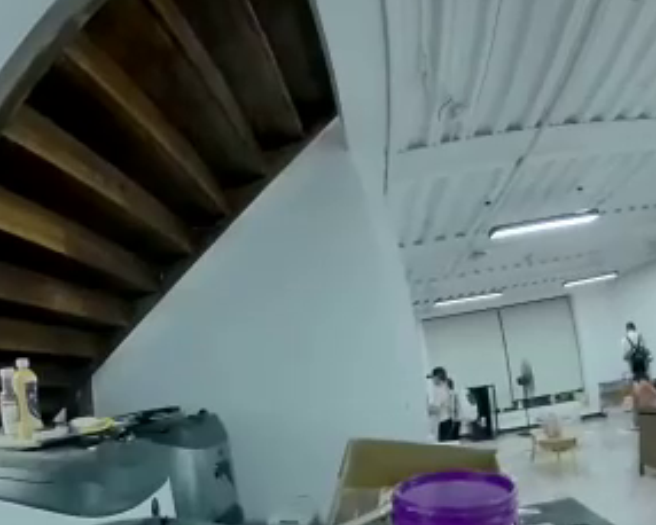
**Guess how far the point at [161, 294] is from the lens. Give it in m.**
1.795 m

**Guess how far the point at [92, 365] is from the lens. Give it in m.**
1.681 m

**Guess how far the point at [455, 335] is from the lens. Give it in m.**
6.335 m

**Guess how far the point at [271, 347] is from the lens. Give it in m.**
1.736 m

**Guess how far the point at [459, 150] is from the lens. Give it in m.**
2.770 m

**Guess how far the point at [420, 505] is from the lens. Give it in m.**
0.398 m

